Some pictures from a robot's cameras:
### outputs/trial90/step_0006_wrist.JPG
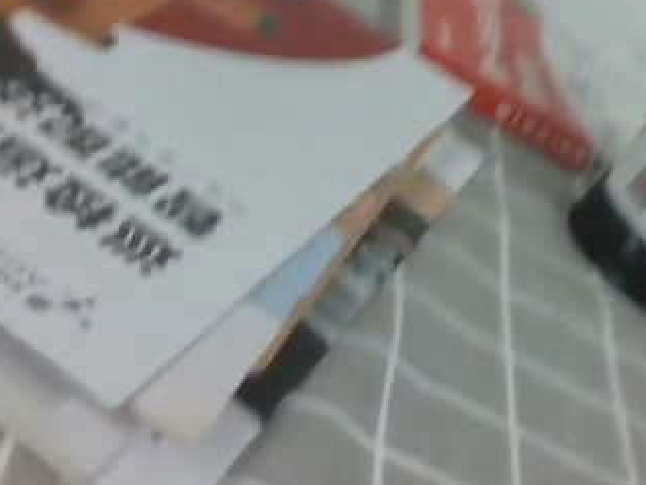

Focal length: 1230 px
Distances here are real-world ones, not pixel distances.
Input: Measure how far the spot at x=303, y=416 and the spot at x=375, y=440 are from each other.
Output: 0.9 inches
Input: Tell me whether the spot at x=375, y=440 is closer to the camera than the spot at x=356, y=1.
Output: yes
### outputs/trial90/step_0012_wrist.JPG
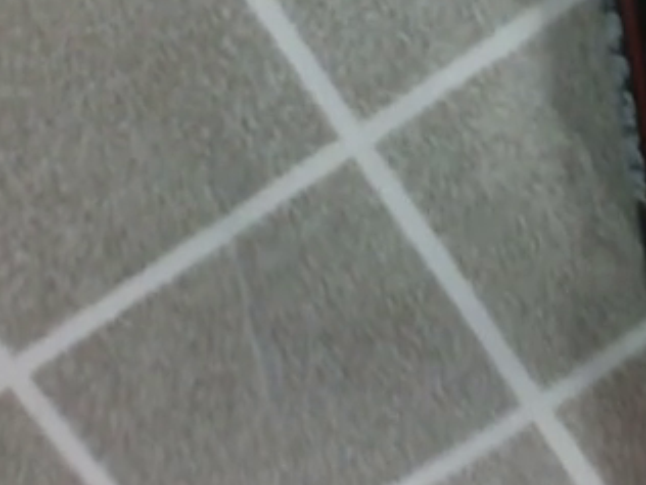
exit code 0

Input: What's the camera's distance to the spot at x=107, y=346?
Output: 5.9 inches
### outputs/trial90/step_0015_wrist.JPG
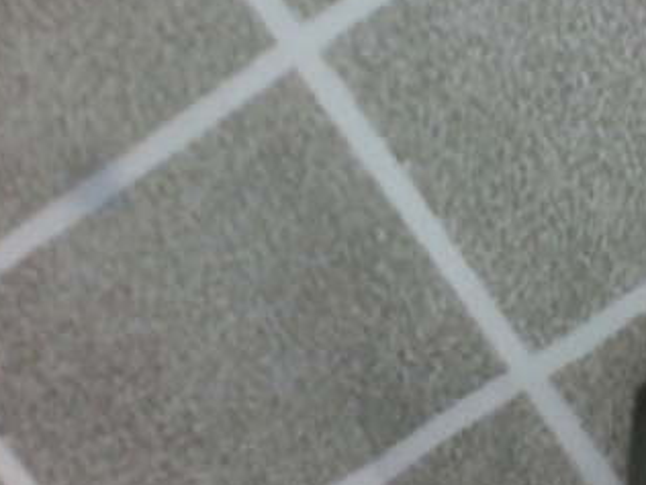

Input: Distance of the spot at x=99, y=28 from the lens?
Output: 4.8 inches
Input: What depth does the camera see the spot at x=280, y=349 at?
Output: 5.0 inches
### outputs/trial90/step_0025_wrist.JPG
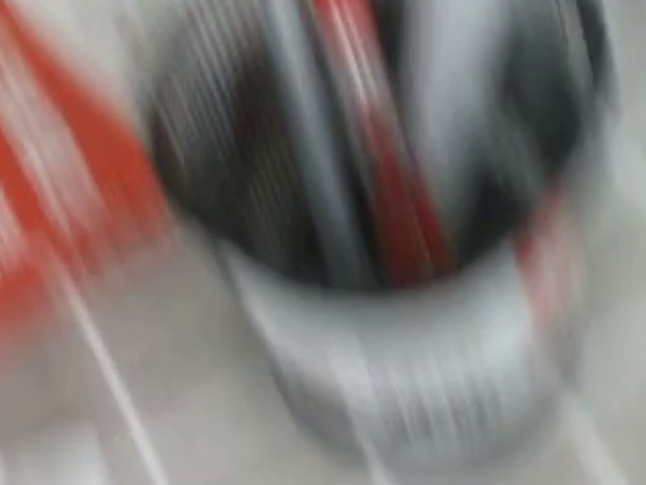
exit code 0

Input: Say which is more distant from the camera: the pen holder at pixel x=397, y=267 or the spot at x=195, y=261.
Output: the spot at x=195, y=261
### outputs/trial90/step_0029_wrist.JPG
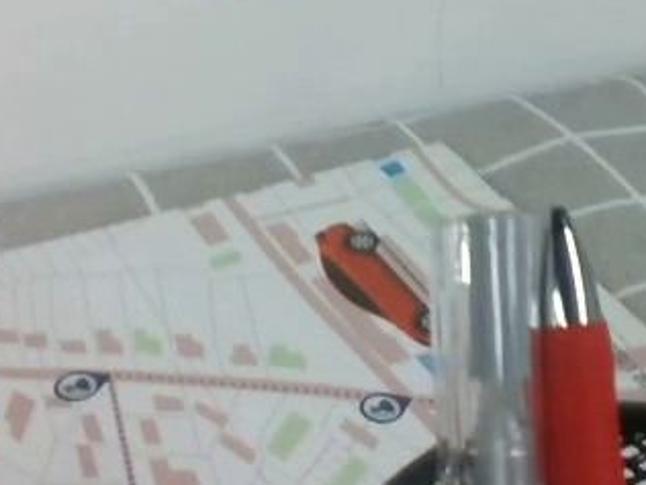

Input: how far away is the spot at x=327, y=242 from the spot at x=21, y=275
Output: 3.6 inches
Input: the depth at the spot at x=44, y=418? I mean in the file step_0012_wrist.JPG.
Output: 6.0 inches
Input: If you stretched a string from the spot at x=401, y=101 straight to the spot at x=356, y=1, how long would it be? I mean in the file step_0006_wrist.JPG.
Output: 4.7 inches
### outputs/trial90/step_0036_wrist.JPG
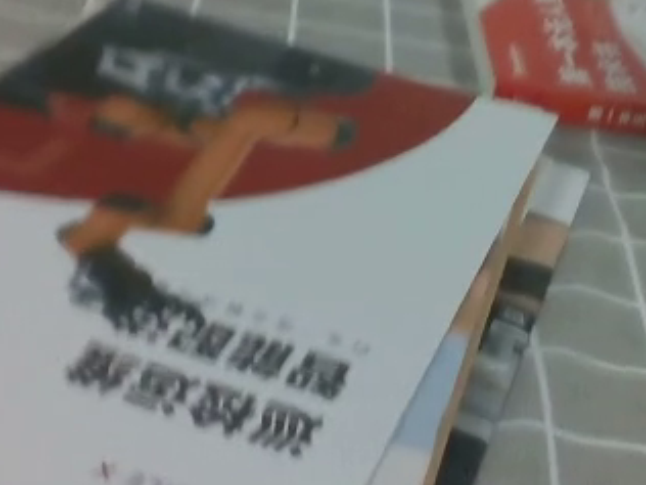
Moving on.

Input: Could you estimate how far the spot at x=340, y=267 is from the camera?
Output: 17.3 inches
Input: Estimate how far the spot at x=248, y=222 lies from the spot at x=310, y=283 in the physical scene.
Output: 1.7 inches
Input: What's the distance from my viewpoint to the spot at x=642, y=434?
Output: 16.3 inches
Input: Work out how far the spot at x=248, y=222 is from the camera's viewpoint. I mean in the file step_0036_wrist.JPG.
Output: 18.0 inches
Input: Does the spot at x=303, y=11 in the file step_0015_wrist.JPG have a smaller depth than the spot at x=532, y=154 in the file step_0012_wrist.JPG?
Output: yes
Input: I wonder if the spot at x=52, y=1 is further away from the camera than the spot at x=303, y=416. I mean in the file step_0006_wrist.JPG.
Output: yes
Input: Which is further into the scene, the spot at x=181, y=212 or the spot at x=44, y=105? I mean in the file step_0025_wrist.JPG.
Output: the spot at x=44, y=105
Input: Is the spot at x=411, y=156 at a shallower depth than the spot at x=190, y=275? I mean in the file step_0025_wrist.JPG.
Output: yes
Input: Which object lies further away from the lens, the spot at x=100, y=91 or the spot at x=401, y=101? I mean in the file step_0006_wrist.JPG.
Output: the spot at x=401, y=101
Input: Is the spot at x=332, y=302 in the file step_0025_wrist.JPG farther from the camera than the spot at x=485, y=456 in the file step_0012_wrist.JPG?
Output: yes
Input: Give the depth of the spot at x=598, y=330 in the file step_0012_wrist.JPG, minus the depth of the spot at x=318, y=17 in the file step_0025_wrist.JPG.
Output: -3.9 inches
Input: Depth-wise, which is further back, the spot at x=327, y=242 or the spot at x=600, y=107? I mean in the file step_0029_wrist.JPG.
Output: the spot at x=600, y=107
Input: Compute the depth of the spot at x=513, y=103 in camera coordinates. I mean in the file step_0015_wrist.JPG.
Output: 4.7 inches
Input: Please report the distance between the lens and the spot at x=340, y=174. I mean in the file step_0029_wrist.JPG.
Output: 16.3 inches
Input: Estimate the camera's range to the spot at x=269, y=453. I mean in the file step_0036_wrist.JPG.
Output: 14.2 inches
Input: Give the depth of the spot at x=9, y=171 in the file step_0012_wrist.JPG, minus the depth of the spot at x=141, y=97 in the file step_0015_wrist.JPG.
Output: 0.9 inches
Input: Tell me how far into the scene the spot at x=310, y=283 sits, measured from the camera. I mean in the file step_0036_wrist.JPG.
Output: 16.9 inches
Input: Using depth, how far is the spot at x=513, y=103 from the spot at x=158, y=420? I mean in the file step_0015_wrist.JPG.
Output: 1.9 inches
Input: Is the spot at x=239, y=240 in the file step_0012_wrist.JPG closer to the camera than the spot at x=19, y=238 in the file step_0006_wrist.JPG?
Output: yes
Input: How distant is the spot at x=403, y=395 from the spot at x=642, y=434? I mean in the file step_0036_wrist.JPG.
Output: 3.5 inches
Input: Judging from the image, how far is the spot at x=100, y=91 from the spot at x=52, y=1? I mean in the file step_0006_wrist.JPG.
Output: 2.0 inches
